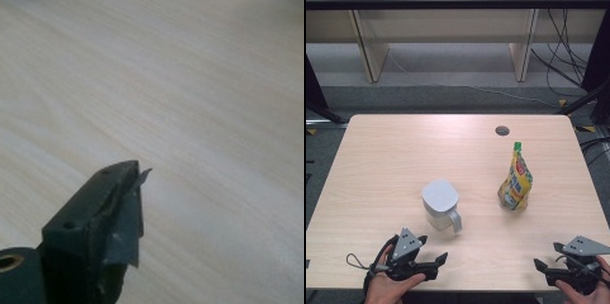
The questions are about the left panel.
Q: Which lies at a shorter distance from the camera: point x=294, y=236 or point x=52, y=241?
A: point x=52, y=241
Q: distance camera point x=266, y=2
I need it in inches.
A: ~8.0 inches
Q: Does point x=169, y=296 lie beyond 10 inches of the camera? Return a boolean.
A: false
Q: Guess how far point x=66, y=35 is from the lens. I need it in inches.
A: ~8.8 inches
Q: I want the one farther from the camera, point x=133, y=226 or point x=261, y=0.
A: point x=261, y=0
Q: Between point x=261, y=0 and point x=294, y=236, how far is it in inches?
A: ~5.6 inches
